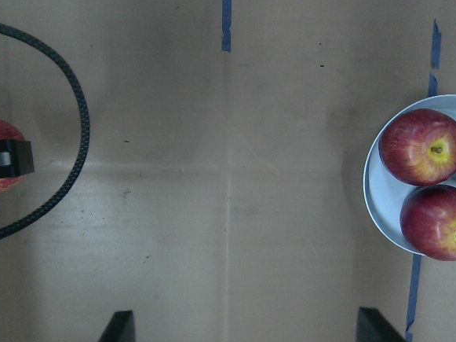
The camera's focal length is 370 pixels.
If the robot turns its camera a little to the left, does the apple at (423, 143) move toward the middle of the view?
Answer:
no
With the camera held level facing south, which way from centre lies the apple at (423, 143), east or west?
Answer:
west
